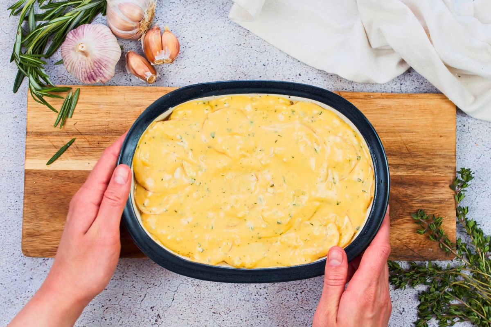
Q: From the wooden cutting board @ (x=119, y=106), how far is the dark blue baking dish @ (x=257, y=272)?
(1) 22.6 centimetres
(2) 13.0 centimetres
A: (1)
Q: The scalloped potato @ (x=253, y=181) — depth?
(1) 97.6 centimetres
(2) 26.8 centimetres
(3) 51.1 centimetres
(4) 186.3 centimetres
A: (3)
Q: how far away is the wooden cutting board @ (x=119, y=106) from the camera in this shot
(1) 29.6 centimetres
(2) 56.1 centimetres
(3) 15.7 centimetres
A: (2)
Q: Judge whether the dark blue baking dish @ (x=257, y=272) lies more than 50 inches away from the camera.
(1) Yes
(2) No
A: (2)
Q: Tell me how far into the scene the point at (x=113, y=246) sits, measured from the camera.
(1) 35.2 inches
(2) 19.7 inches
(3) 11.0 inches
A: (2)
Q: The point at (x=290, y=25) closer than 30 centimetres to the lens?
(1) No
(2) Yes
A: (1)
